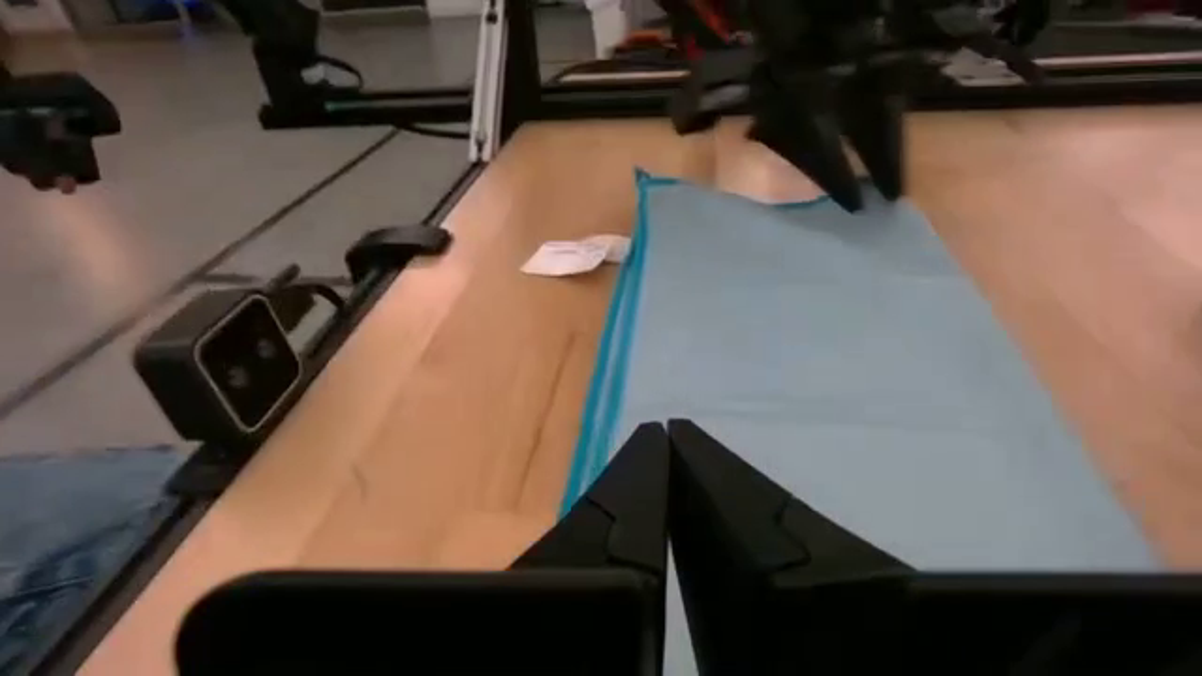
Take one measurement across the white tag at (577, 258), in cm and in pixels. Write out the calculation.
Real size ≈ 4.4 cm
Endpoints: (530, 258), (605, 258)
Apparent size = 605 - 530 = 75 px
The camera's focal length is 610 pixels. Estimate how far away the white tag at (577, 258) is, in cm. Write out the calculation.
Distance = focal length · real size / apparent size = 610 · 4.4 / 75 = 35.8 cm
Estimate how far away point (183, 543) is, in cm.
20.5
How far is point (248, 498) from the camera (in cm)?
21.9
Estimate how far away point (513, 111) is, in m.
0.564
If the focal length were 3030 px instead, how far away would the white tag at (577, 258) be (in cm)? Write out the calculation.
Distance = focal length · real size / apparent size = 3030 · 4.4 / 75 = 177.8 cm
